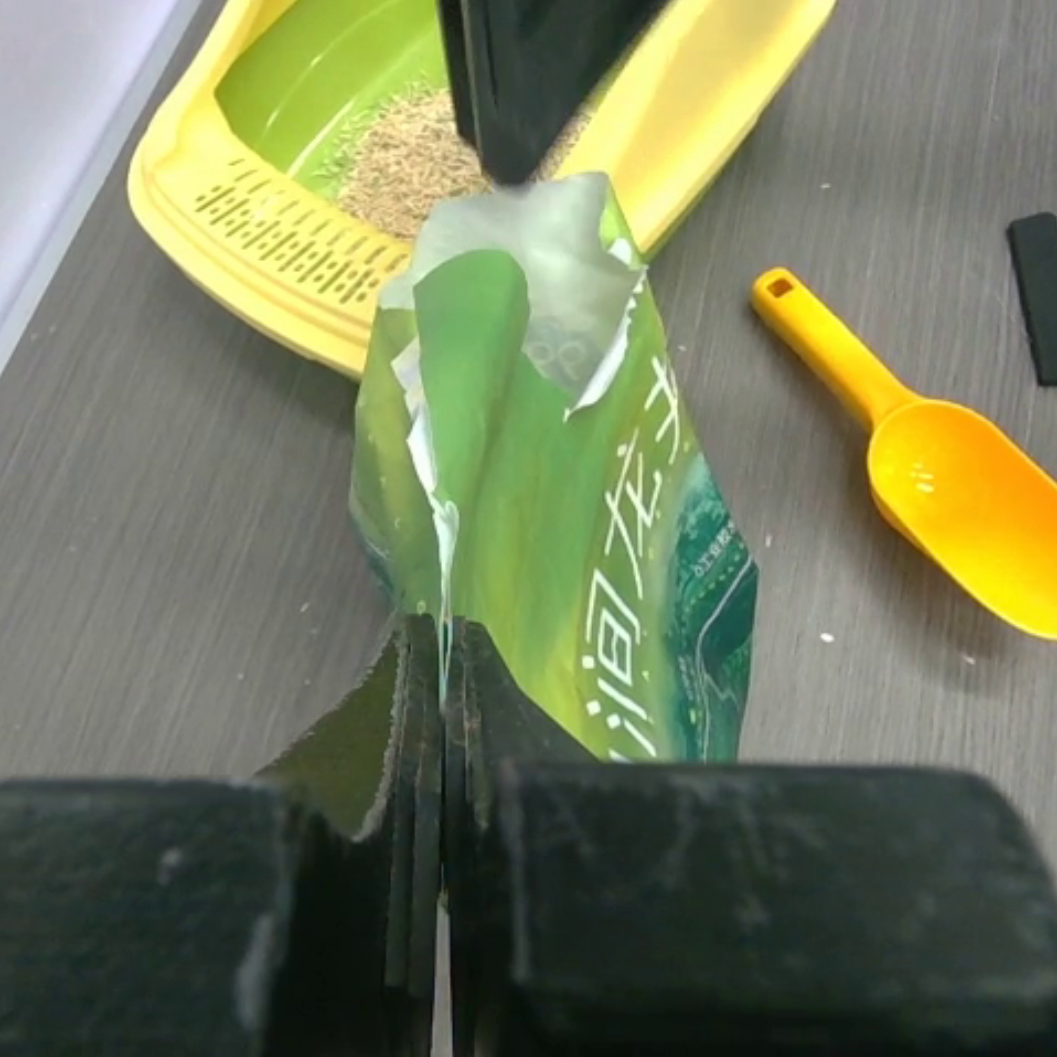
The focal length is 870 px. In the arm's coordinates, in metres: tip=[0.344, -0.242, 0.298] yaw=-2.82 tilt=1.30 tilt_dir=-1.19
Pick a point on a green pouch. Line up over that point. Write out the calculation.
Green pouch: pixel (532, 493)
Spot straight below the gripper: (569, 808)
Gap right in the picture ≈ 0.014 m, after correcting for the viewing angle (in raw pixels, the point is left of the landing spot)
Gap up in the picture ≈ 0.043 m
Picture right, in the arm's axes = (cos(yaw), sin(yaw)) = (cos(-2.82), sin(-2.82)) = (-0.949, -0.316)
Picture up, in the arm's axes = (-sin(yaw), cos(yaw)) = (0.316, -0.949)
Move = gap right * picture right + gap up * picture up = 0.014 * (-0.949, -0.316) + 0.043 * (0.316, -0.949) = (0.000, -0.045) m
New position = tip + move = (0.344, -0.242) + (0.000, -0.045) = (0.344, -0.287) m
Length of the move = sqrt(0.000^2 + (-0.045)^2) = 0.045 m
Lined up already (within 0.02 m)? 0.045 >= 0.02, so no
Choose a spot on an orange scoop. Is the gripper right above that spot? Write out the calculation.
Orange scoop: pixel (954, 484)
Spot straight below the gripper: (569, 808)
Gap right in the picture ≈ 0.189 m
Gap up in the picture ≈ 0.136 m
Picture right, in the arm's axes = (cos(yaw), sin(yaw)) = (cos(-2.82), sin(-2.82)) = (-0.949, -0.316)
Picture up, in the arm's axes = (-sin(yaw), cos(yaw)) = (0.316, -0.949)
Move = gap right * picture right + gap up * picture up = 0.189 * (-0.949, -0.316) + 0.136 * (0.316, -0.949) = (-0.136, -0.189) m
New position = tip + move = (0.344, -0.242) + (-0.136, -0.189) = (0.208, -0.431) m
Length of the move = sqrt((-0.136)^2 + (-0.189)^2) = 0.233 m
Lined up (within 0.02 m)? 0.233 >= 0.02, so no
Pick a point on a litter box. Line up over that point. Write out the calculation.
Litter box: pixel (239, 162)
Spot straight below the gripper: (569, 808)
Gap right in the picture ≈ -0.147 m
Gap up in the picture ≈ 0.323 m
Picture right, in the arm's axes = (cos(yaw), sin(yaw)) = (cos(-2.82), sin(-2.82)) = (-0.949, -0.316)
Picture up, in the arm's axes = (-sin(yaw), cos(yaw)) = (0.316, -0.949)
Move = gap right * picture right + gap up * picture up = -0.147 * (-0.949, -0.316) + 0.323 * (0.316, -0.949) = (0.242, -0.260) m
New position = tip + move = (0.344, -0.242) + (0.242, -0.260) = (0.586, -0.502) m
Length of the move = sqrt(0.242^2 + (-0.260)^2) = 0.355 m
Lined up already (within 0.02 m)? 0.355 >= 0.02, so no
